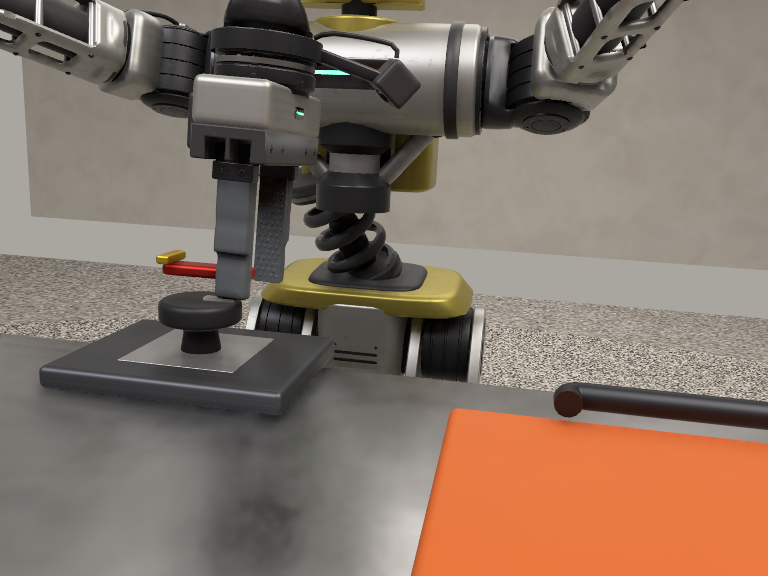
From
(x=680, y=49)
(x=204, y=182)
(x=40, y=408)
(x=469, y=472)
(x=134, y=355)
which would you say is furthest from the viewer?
(x=204, y=182)

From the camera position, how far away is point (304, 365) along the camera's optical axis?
425mm

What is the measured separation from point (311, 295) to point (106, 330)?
9.625 ft

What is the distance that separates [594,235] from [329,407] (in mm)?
6706

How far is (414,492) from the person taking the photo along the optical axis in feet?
1.00

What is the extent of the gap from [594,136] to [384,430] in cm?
668.6

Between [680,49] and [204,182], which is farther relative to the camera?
[204,182]

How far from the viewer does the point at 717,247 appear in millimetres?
6553

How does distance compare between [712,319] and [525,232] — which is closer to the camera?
[712,319]

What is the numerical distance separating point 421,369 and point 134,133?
23.697 ft

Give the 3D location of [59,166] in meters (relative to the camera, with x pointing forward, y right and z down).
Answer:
(7.636, -3.616, -1.354)

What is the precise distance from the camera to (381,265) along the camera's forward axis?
947 millimetres

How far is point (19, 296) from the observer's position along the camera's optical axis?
4.14 meters

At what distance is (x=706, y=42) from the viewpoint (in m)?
6.23

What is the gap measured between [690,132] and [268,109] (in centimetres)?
682.0

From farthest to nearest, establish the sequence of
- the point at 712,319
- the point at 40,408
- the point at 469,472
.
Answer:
1. the point at 712,319
2. the point at 40,408
3. the point at 469,472

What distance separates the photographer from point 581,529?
0.21 m

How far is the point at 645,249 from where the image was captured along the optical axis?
6676 mm

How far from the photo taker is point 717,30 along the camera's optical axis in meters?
6.19

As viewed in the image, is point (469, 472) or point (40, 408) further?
point (40, 408)

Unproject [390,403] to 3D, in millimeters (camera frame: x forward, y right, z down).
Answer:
(407, 4, 69)

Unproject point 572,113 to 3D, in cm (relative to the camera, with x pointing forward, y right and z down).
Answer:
(73.1, 20.1, -18.6)

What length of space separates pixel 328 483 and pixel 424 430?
0.258 ft
